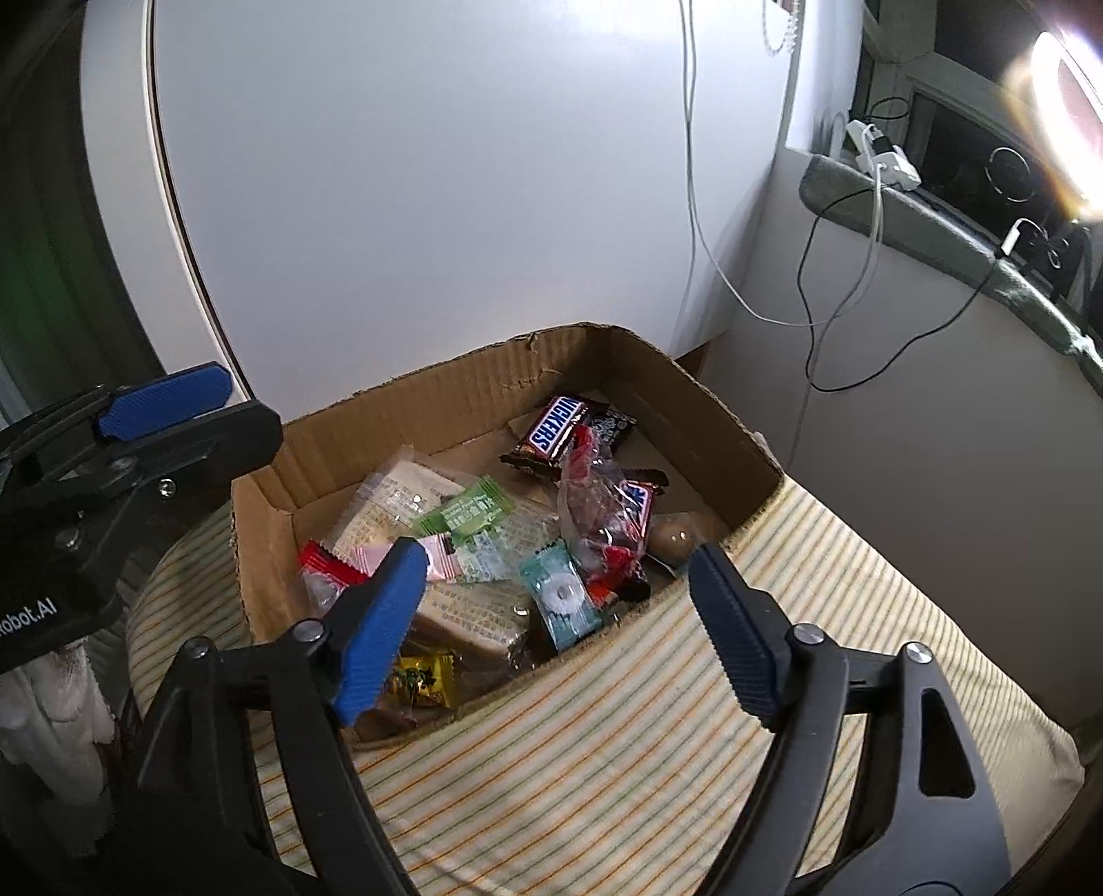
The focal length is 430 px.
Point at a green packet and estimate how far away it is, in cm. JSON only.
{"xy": [484, 502], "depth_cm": 20.7}
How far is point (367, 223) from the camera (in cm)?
21.0
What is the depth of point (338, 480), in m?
0.239
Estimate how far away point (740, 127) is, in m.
0.347
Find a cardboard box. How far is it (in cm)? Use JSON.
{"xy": [453, 409], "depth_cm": 26.2}
